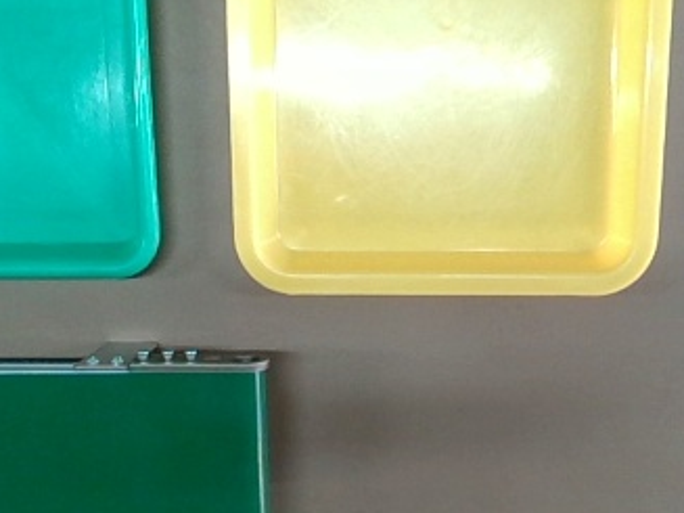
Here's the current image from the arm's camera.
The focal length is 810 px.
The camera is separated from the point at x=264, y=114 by 52 cm.
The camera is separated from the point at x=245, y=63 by 50 cm.
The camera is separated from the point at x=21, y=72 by 54 cm.
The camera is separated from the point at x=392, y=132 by 53 cm.
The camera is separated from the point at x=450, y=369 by 54 cm.
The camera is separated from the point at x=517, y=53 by 51 cm.
